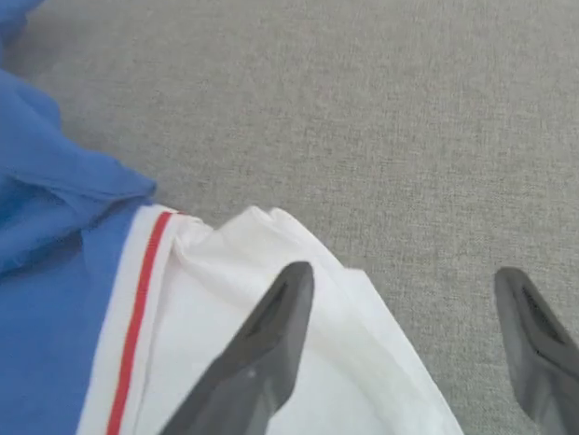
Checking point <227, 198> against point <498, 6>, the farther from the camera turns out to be point <498, 6>.
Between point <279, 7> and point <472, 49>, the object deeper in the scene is point <279, 7>.
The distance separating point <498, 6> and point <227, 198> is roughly 19.2cm.
